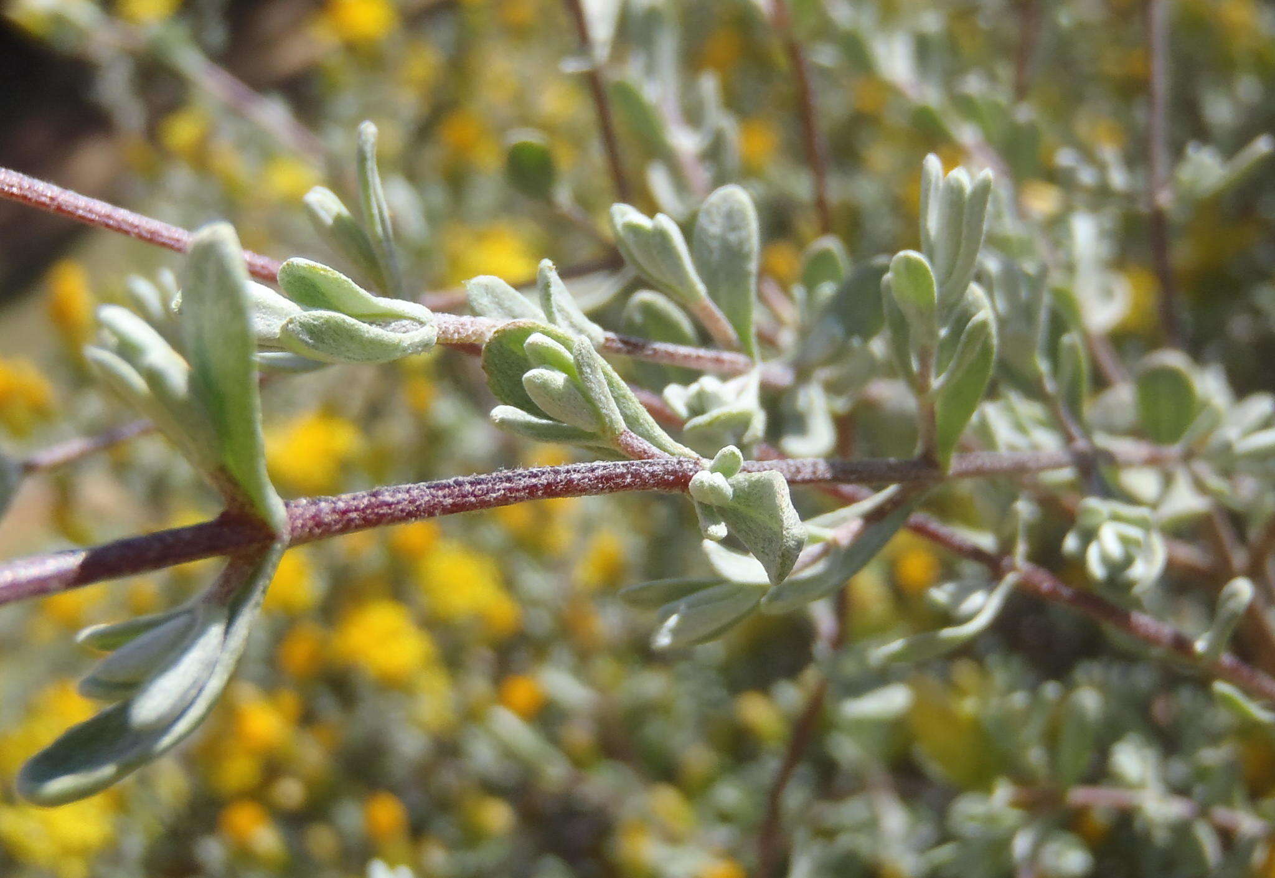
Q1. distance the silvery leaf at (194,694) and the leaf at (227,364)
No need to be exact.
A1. 20 millimeters

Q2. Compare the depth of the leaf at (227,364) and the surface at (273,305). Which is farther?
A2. the surface at (273,305)

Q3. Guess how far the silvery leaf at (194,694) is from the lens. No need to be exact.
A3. 88 millimeters

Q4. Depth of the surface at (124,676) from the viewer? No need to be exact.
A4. 90 millimeters

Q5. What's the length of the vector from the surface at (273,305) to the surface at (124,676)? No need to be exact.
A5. 29 millimeters

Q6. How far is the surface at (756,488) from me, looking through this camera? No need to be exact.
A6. 98 millimeters

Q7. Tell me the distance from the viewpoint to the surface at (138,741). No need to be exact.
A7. 87 millimeters

